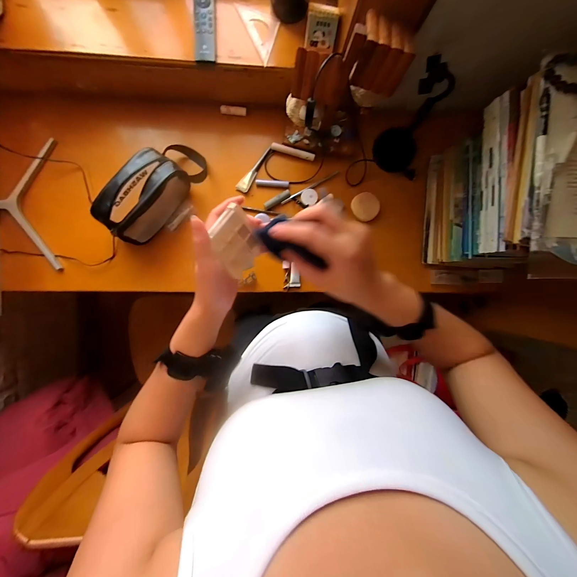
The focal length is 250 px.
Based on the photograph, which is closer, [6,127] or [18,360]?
[6,127]

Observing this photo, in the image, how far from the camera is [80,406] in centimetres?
83.2

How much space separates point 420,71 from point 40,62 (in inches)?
30.65

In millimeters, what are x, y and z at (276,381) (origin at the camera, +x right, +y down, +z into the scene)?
(-17, 135, 370)

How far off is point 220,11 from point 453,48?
0.526m

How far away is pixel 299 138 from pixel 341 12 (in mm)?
232

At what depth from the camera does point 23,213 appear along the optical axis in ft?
2.083

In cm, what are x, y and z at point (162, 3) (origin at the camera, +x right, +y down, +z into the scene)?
(-29.3, -66.4, 59.1)

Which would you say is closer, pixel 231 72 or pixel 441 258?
pixel 231 72

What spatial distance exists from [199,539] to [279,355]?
8.97 inches

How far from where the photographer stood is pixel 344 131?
0.641 m

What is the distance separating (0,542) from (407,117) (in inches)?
50.58

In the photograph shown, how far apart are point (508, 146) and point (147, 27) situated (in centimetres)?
84.7

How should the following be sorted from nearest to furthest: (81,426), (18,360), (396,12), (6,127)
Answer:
(396,12), (6,127), (81,426), (18,360)

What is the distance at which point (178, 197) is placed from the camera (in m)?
0.643

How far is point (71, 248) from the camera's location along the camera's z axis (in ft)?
2.172

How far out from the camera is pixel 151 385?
350 mm

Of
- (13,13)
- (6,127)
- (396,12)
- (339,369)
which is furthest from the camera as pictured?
(6,127)

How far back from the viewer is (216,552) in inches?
6.95

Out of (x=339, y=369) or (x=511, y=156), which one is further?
(x=511, y=156)

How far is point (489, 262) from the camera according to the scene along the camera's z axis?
72.2cm

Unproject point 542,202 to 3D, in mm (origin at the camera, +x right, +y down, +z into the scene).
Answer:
(379, -128, 378)

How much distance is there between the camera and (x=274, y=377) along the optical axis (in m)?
0.374
